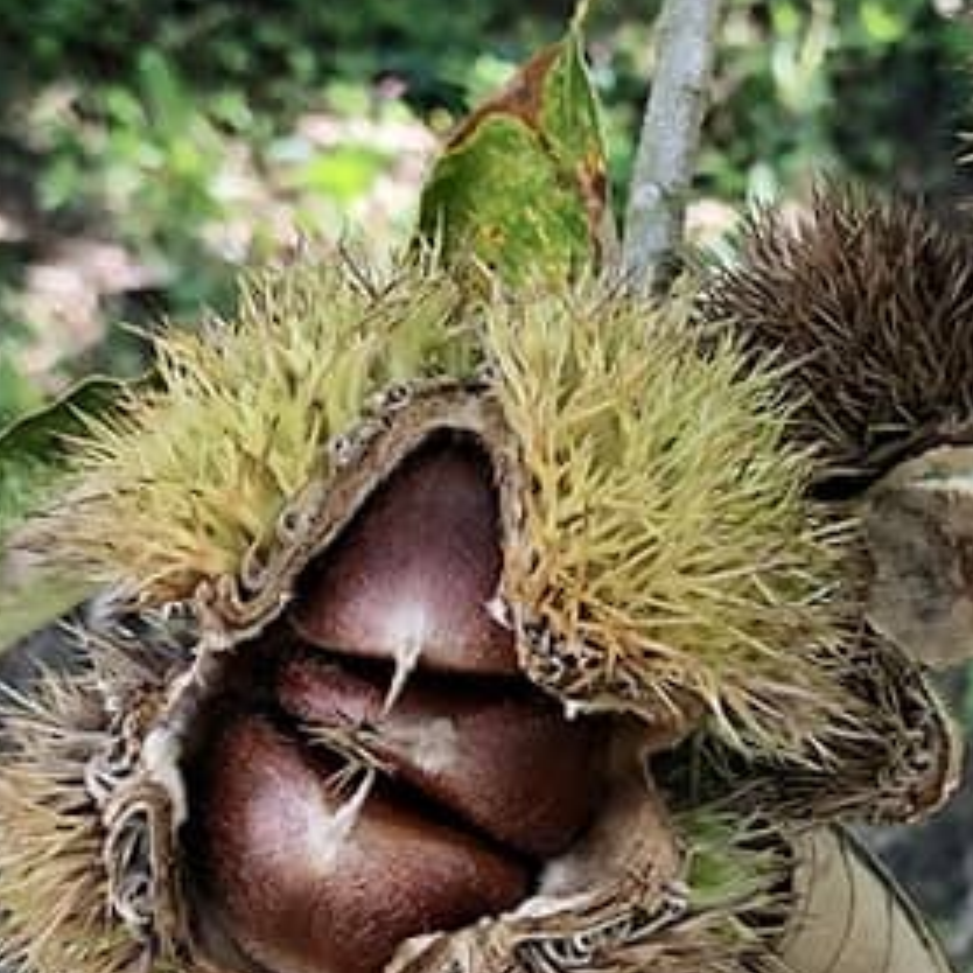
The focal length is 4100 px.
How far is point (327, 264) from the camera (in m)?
0.41
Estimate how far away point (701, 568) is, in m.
0.39
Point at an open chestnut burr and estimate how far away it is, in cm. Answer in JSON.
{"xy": [439, 726], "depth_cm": 39.3}
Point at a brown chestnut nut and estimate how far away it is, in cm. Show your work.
Location: (330, 862)
Endpoints: (194, 799), (467, 925)
Size in the image = sqrt((467 - 194)^2 + (925 - 799)^2) = 301 px
Physical size ≈ 2.9 cm
Depth = focal length * physical size / size in the image = 4100 * 2.9 / 301 = 39.5 cm
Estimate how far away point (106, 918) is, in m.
0.41
